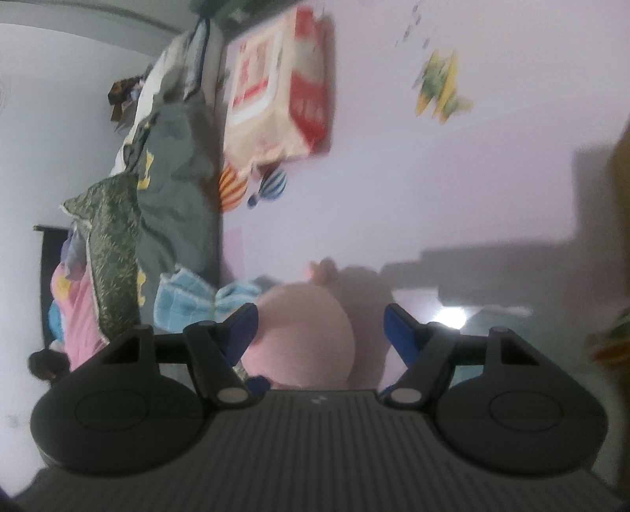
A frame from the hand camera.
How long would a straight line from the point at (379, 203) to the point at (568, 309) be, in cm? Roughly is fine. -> 17 cm or so.
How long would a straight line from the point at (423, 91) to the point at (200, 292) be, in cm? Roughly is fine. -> 30 cm or so.
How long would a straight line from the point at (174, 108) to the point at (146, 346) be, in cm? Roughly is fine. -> 40 cm or so.
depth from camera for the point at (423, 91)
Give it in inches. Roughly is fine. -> Looks like 8 in.
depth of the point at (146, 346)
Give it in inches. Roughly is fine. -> 3 in, roughly.
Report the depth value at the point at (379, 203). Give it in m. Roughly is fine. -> Estimated at 0.23 m.
